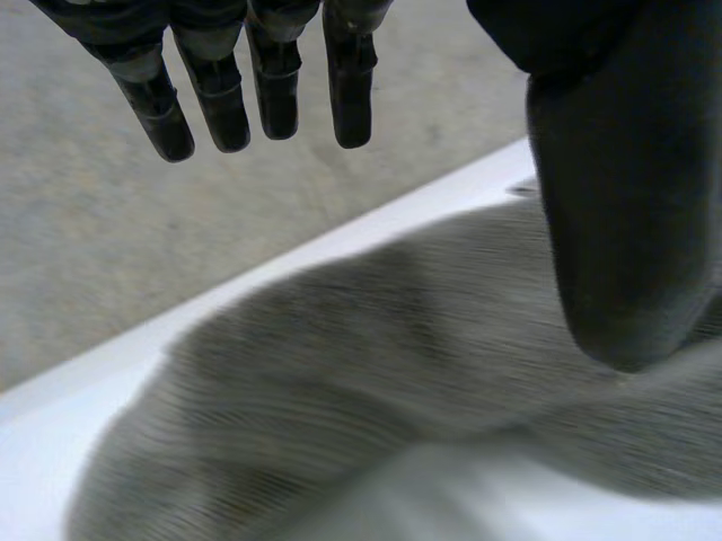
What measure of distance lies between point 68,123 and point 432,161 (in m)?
0.51

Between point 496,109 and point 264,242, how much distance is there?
45.8cm

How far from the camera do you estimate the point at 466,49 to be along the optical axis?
0.71 meters

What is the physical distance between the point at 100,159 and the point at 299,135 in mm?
254

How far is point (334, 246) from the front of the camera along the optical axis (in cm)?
60.4

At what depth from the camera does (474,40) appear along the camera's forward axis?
71.4 cm

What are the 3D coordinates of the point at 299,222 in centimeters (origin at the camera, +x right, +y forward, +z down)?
(-9.3, 65.6, -7.6)

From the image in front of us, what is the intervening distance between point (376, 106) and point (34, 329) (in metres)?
0.55

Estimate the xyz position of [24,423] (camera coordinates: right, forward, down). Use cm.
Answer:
(-33.2, 43.1, 14.7)

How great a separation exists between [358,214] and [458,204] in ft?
0.58

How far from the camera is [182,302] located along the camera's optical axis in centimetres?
60.7

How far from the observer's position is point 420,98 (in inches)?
27.38

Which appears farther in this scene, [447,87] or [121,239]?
[447,87]

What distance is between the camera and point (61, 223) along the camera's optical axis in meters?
0.53

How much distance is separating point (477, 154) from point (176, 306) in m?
0.54

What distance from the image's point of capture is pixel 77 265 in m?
0.55

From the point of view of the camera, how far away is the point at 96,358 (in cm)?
53.0

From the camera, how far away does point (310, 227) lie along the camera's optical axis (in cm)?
66.3

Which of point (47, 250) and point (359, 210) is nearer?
point (47, 250)

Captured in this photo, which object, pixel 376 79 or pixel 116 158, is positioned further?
pixel 376 79

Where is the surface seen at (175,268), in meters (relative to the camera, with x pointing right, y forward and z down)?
(-0.252, 0.597, -0.007)
